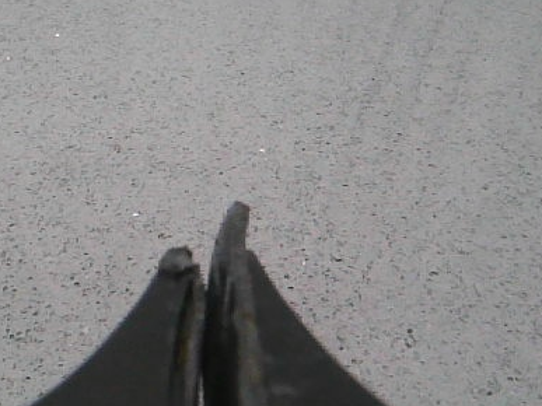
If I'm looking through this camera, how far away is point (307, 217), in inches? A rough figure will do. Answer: 15 inches
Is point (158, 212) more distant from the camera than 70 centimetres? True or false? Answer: False
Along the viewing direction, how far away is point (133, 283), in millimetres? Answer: 329 millimetres
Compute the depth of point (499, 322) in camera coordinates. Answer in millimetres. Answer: 332 millimetres
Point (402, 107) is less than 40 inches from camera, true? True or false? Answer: True
